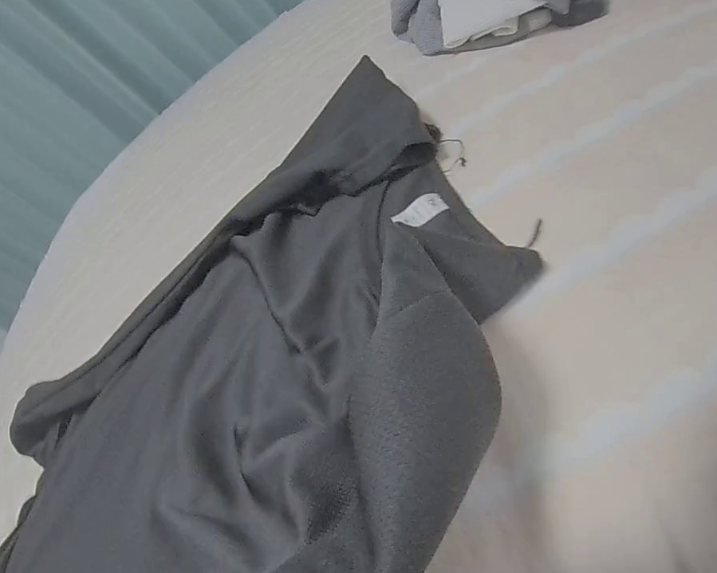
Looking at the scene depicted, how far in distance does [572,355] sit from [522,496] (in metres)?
0.062

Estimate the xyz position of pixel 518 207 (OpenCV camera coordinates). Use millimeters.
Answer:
(86, -46, 224)

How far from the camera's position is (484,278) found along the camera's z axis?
189 millimetres

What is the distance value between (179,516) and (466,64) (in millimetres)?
408

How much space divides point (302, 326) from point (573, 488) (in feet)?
0.545

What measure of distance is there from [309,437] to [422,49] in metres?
0.384

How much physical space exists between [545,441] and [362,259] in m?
0.150

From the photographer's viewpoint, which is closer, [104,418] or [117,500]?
[117,500]

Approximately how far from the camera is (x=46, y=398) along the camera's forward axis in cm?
35.3

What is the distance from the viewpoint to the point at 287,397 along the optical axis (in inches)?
8.52

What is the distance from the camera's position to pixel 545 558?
116 millimetres

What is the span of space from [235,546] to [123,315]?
358 millimetres

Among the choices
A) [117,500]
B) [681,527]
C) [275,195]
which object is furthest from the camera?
[275,195]

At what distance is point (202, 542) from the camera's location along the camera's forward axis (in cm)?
17.7

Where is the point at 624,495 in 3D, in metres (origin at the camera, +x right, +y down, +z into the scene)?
(0.095, 0.067, 0.116)

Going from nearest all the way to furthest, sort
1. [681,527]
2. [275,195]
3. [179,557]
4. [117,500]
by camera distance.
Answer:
[681,527], [179,557], [117,500], [275,195]

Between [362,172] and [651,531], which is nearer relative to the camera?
[651,531]

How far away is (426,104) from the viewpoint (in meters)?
0.338

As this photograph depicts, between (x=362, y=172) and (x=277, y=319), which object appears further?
(x=362, y=172)

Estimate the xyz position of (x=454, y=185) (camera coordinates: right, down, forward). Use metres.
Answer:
(0.059, -0.064, 0.260)

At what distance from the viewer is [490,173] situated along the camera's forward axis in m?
0.251

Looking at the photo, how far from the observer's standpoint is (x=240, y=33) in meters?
1.390

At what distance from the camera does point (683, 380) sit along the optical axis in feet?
0.424
